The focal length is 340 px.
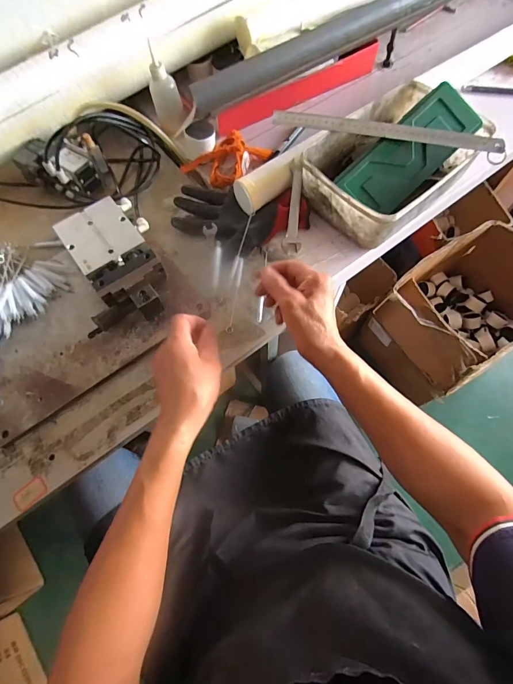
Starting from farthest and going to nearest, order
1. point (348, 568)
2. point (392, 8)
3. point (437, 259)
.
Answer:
1. point (437, 259)
2. point (392, 8)
3. point (348, 568)

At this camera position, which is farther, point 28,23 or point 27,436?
point 28,23

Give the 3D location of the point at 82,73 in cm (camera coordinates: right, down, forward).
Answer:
(-29.0, -44.8, 56.6)

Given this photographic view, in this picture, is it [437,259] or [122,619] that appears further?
[437,259]

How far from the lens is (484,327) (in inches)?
43.89

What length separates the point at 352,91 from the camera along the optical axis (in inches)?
27.53

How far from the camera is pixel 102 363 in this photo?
1.506 feet

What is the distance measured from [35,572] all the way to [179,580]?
2.501 ft

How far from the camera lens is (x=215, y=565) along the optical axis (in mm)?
465

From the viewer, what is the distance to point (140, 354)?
0.465 meters

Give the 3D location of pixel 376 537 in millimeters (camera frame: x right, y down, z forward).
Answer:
(166, 271, 471)

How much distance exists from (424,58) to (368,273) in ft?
2.034

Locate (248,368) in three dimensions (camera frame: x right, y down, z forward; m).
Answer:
(-0.026, 0.090, 1.146)

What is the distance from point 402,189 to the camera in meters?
0.501

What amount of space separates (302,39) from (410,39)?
0.327 m

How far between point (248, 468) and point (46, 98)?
702 mm

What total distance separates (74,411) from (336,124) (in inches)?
21.60

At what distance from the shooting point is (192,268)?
0.530 m

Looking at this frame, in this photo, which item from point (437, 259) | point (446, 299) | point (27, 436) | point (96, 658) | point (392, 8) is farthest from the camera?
point (446, 299)

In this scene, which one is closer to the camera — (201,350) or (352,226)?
(201,350)

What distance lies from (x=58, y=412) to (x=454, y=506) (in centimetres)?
47.4

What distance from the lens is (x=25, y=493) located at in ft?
1.331

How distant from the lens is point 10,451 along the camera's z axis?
42.6 centimetres
